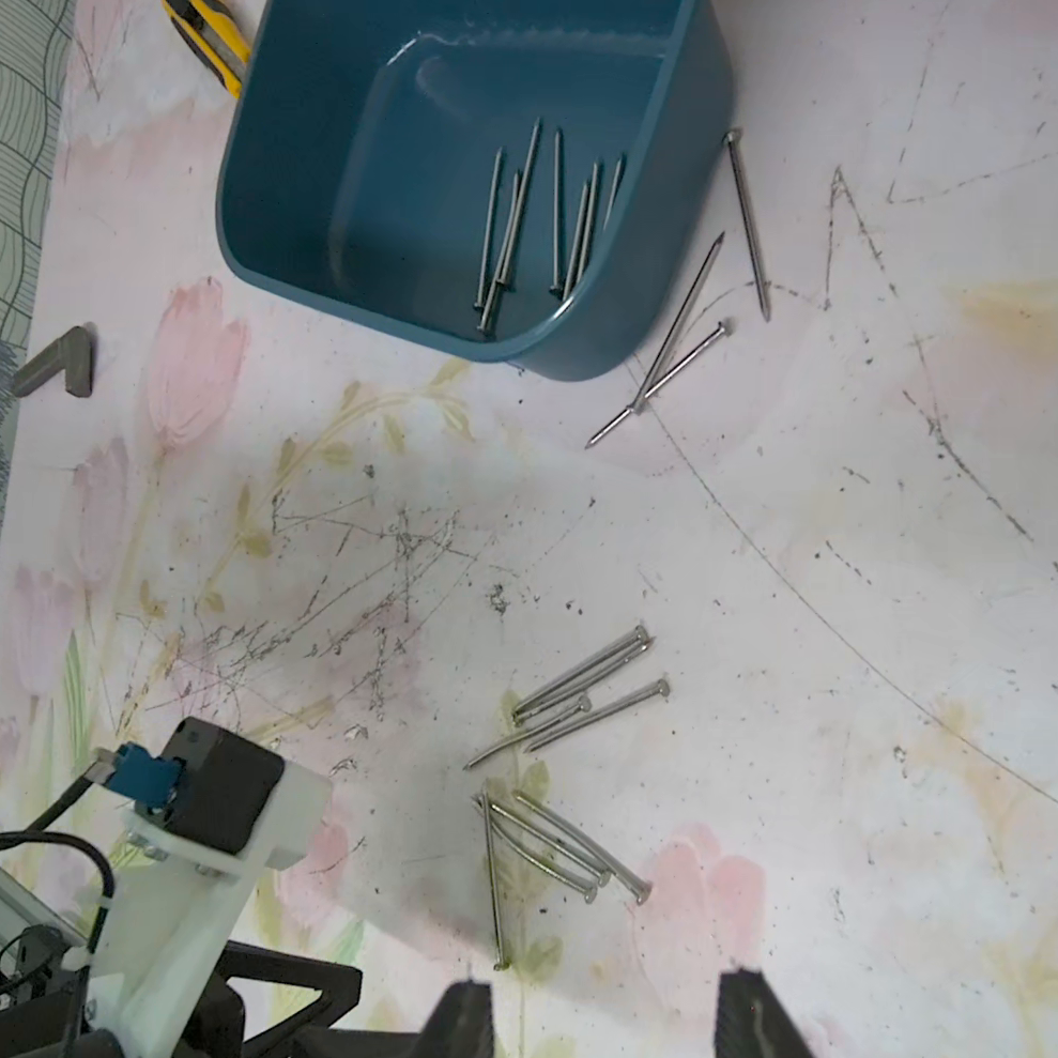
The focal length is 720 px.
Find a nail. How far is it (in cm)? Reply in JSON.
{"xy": [737, 127], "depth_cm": 28.7}
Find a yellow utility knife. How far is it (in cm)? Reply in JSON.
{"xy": [216, 39], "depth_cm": 46.4}
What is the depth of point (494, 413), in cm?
34.2
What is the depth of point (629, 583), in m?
0.299
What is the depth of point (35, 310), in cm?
59.9
